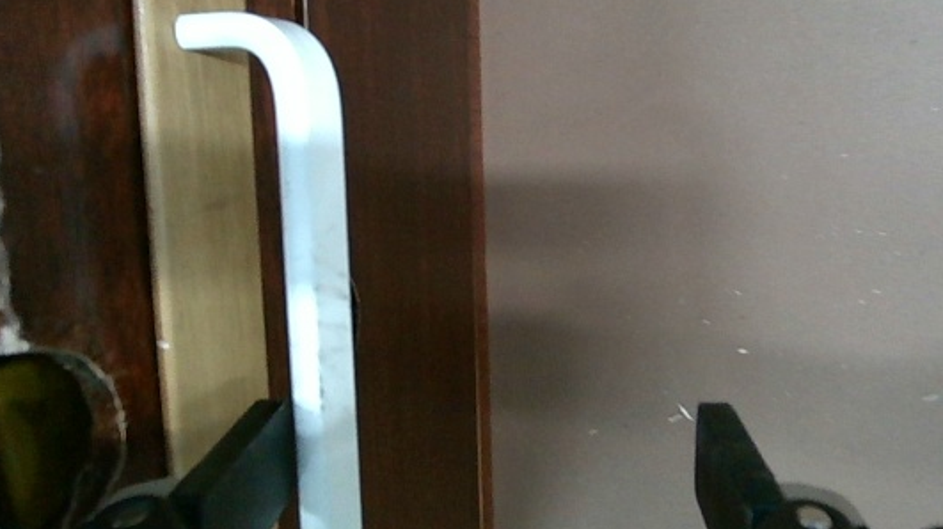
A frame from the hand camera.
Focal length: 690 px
Input: Compute the distance between the fingertips and the white handle.
A. 14.0 in
B. 2.0 in
C. 7.3 in
D. 3.8 in
Output: D. 3.8 in
